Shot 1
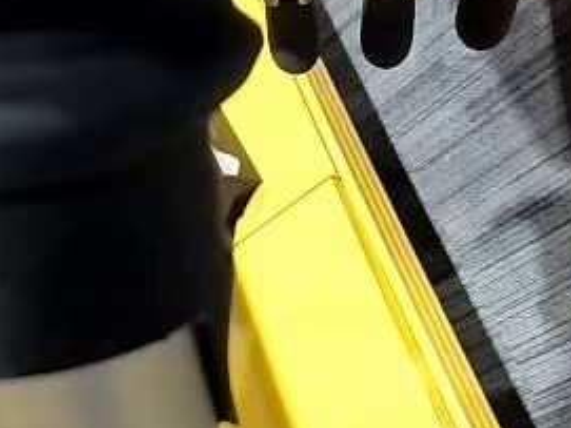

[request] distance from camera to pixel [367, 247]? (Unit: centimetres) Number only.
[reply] 45.8
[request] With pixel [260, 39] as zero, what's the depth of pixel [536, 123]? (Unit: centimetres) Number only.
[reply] 49.9
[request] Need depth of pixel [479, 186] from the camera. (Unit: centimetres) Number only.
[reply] 60.0
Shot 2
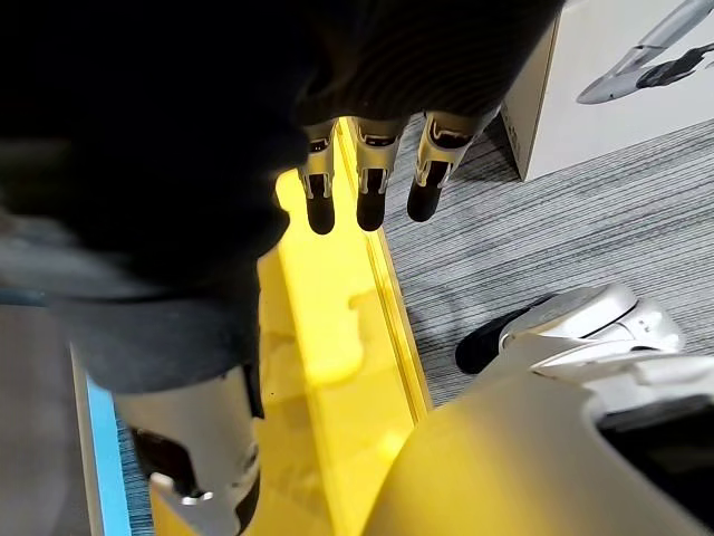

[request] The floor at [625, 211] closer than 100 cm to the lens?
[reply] yes
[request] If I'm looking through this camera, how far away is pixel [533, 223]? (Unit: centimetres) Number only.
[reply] 52.1
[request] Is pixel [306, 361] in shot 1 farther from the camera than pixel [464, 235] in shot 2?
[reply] no
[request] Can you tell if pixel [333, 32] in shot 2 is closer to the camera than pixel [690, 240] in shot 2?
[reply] yes
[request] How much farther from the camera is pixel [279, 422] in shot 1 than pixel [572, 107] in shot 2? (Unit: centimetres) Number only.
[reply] 15.7
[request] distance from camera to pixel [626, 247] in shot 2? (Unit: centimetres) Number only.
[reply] 47.9
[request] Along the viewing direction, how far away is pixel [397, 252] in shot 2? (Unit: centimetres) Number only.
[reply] 59.8
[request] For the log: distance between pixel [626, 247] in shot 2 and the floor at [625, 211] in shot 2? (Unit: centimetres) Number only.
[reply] 5.2
